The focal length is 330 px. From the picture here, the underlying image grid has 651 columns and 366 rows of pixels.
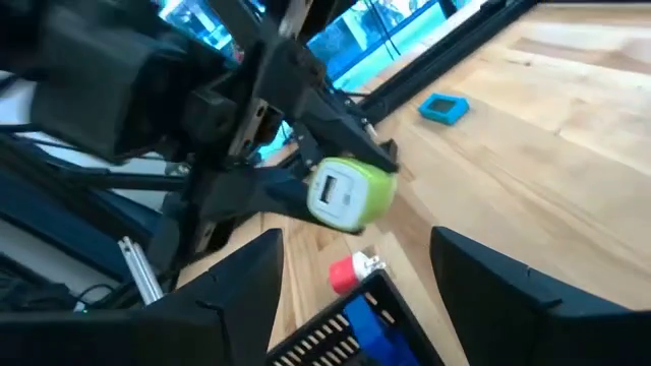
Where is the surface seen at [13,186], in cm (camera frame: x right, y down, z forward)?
(-215.8, 2.4, 221.2)

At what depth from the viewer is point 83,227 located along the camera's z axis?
7.963ft

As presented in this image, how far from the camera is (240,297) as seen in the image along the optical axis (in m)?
0.067

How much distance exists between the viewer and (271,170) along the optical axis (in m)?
0.190

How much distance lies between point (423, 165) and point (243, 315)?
34.0 centimetres

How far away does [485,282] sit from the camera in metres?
0.075

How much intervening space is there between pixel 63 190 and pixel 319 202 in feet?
1.639

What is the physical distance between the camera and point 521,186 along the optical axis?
0.927ft

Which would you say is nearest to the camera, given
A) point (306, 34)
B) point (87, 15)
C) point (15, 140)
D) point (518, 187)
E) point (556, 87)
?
point (87, 15)

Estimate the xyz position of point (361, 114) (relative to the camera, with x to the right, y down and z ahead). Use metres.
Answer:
(0.045, -0.106, 0.508)

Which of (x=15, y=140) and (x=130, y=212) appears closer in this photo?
(x=15, y=140)

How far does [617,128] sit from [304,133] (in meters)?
0.433

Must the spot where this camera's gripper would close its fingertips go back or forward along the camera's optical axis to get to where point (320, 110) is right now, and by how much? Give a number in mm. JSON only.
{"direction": "forward", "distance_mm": 41}

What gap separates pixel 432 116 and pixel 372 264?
221 mm

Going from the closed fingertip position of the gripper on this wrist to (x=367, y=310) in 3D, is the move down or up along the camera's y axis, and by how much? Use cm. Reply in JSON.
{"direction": "down", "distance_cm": 6.4}

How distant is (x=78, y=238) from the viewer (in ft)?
7.678

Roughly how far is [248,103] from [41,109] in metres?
0.081

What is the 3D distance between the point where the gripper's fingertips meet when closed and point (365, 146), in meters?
0.053

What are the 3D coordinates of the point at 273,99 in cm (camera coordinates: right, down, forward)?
(-2.7, -3.9, 15.2)

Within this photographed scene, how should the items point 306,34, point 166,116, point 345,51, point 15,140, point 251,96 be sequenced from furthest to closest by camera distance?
point 345,51
point 15,140
point 306,34
point 251,96
point 166,116

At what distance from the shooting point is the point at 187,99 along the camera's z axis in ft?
0.495

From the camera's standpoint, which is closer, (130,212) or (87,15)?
(87,15)

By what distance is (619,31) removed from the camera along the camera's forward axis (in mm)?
339

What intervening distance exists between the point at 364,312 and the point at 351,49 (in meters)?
3.143

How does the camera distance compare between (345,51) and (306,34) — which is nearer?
(306,34)

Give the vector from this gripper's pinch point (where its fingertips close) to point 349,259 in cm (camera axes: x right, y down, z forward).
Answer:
(0.6, 5.3, 19.8)

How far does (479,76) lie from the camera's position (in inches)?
17.18
